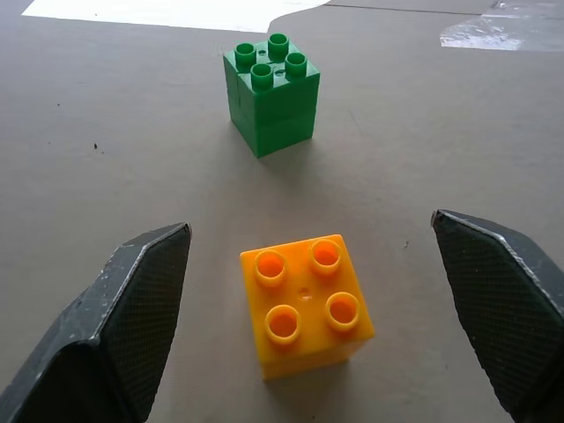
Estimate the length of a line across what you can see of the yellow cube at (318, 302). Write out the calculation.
Real span ≈ 2.8 cm
Endpoints: (250, 317), (362, 294)
Span in the image = √((362 − 250)² + (317 − 294)²) = 114 px
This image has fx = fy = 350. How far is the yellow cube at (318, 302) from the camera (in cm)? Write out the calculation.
Depth = focal length × real span ÷ span in the image = 350 × 2.8 ÷ 114 = 8.6 cm
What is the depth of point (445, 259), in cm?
9.5
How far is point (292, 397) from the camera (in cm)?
10.0
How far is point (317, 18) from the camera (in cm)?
20.4
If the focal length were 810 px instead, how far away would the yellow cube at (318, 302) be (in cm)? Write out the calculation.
Depth = focal length × real span ÷ span in the image = 810 × 2.8 ÷ 114 = 19.9 cm
